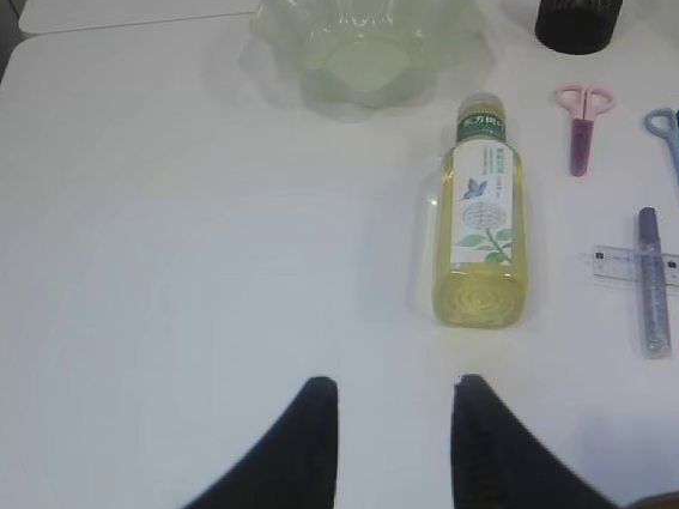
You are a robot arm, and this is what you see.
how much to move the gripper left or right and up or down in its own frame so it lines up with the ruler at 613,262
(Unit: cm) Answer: right 16.6cm; down 8.5cm
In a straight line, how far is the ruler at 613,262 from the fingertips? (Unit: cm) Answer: ~36.0cm
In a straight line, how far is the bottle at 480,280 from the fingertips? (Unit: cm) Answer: ~25.3cm
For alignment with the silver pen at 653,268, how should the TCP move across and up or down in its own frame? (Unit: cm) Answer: right 18.8cm; down 8.4cm
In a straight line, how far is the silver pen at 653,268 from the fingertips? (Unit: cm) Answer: ~35.9cm
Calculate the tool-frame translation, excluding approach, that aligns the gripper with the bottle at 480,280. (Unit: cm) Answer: right 5.6cm; down 6.9cm
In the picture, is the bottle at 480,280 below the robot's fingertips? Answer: no
